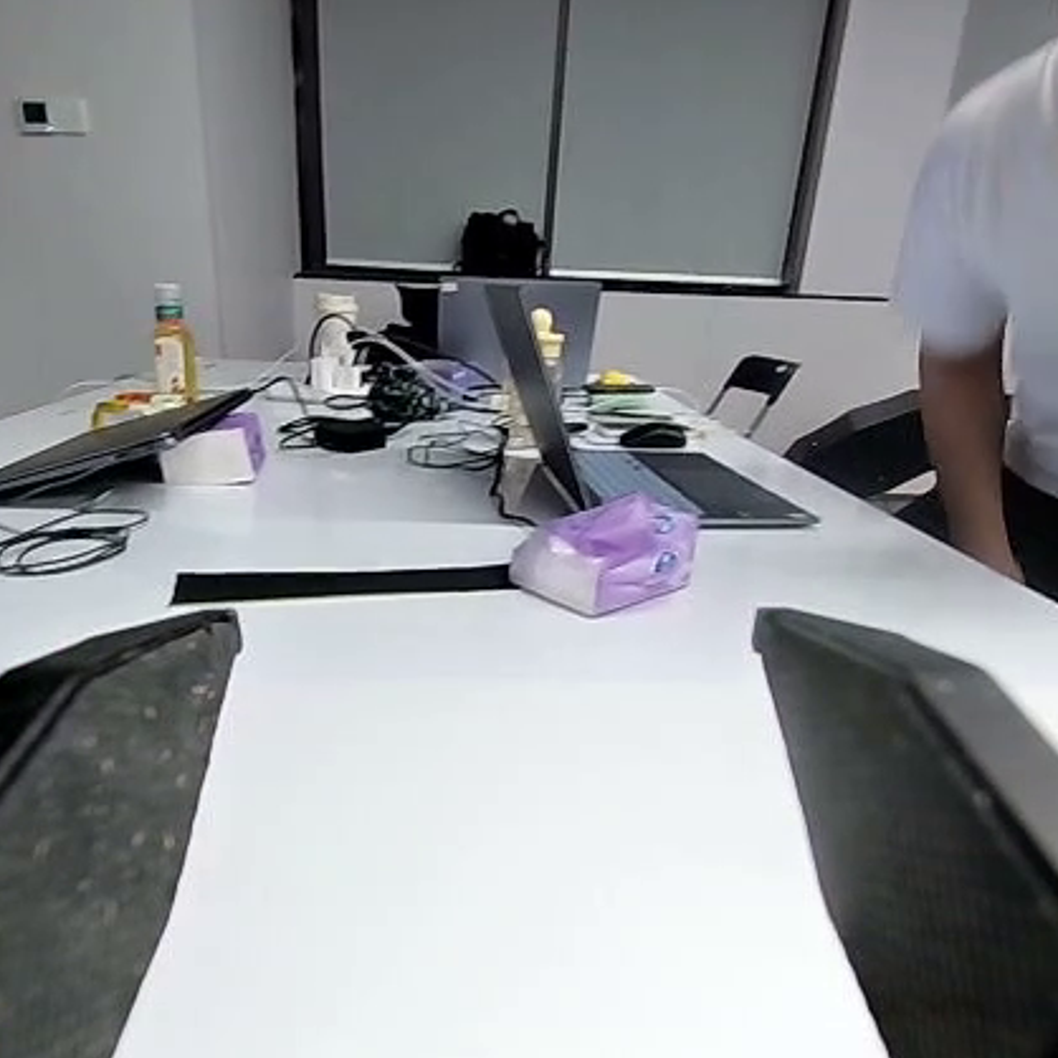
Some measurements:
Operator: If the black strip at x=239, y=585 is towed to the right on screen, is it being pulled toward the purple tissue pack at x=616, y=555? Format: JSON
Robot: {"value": "yes"}
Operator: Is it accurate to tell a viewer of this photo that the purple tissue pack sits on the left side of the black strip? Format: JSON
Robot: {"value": "no"}
